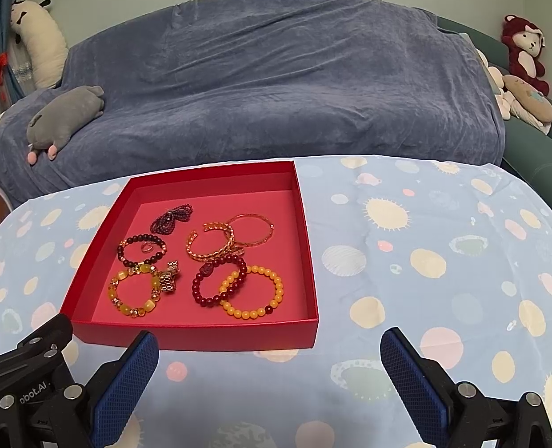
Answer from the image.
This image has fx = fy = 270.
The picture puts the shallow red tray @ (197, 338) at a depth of 197 mm.
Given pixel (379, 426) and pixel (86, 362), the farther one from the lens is pixel (86, 362).
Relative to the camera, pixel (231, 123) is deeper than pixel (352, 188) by 430 mm.
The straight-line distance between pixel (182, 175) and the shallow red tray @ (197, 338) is 247 mm.
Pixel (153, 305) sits 250 mm from the camera.
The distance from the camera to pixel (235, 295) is 262 mm.
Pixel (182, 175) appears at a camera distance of 372 mm.
